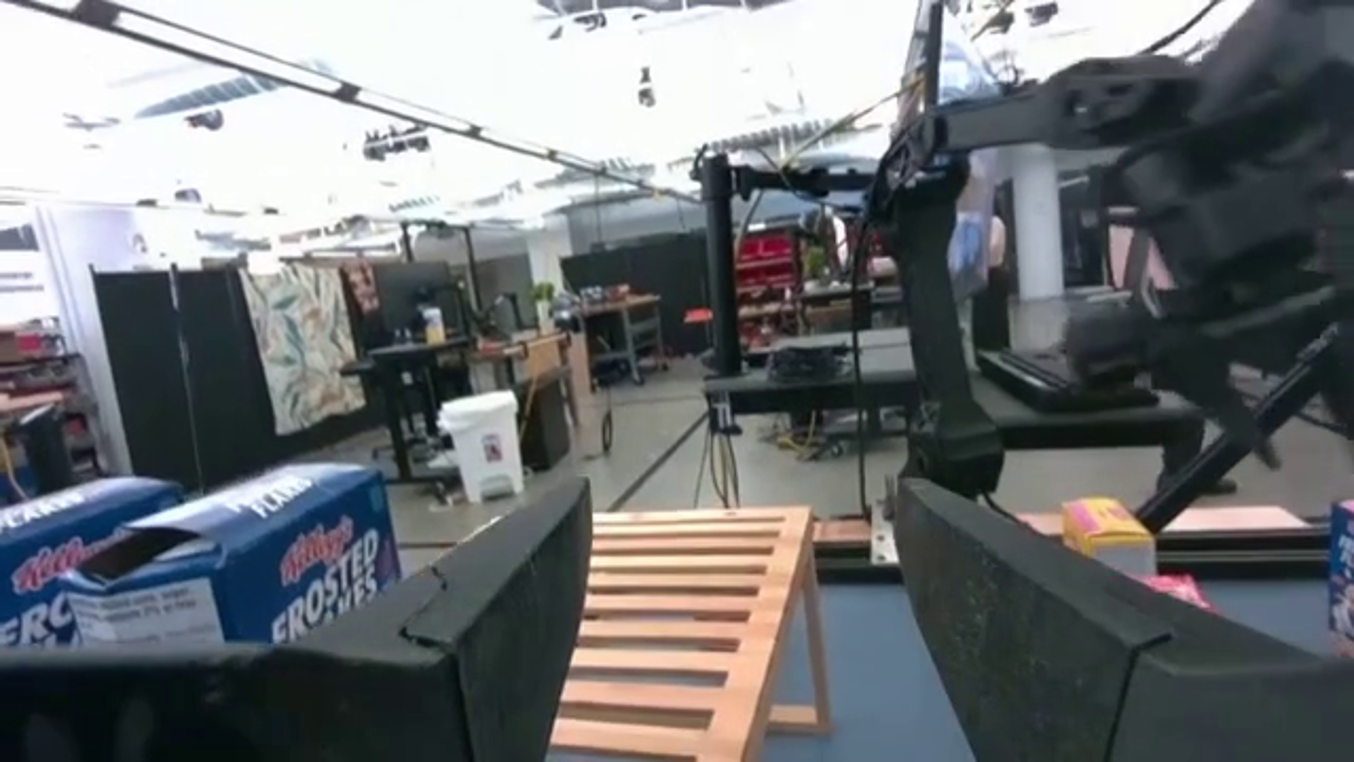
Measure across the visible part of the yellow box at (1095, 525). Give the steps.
Physical size ≈ 7.1 cm
Opposite edges: (1062, 510), (1154, 553)
Size in the image = √((1154 - 1062)² + (553 - 510)²) = 102 px
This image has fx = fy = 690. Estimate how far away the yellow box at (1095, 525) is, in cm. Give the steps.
Depth = focal length × physical size / size in the image = 690 × 7.1 / 102 = 48.0 cm
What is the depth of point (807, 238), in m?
4.838
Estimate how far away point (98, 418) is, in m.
4.263
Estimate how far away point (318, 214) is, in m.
5.432
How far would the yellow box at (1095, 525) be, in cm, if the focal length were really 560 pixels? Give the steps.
Depth = focal length × physical size / size in the image = 560 × 7.1 / 102 = 39.0 cm
